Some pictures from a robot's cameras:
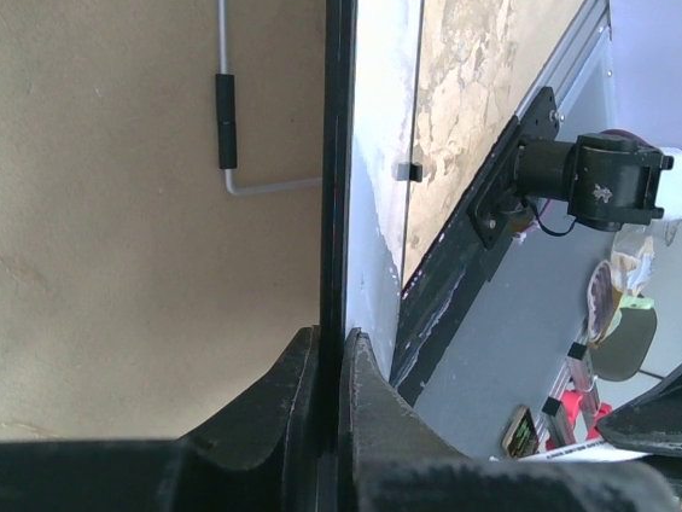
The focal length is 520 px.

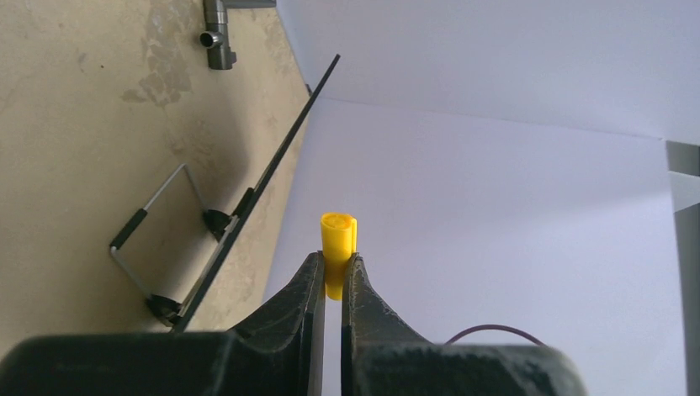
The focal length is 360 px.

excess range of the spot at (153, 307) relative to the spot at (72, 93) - 14.6cm
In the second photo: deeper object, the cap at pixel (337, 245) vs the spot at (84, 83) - the spot at (84, 83)
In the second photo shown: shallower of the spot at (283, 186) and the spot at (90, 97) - the spot at (90, 97)
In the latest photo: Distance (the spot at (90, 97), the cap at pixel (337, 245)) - 33.1cm
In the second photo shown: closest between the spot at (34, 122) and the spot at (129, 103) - the spot at (34, 122)
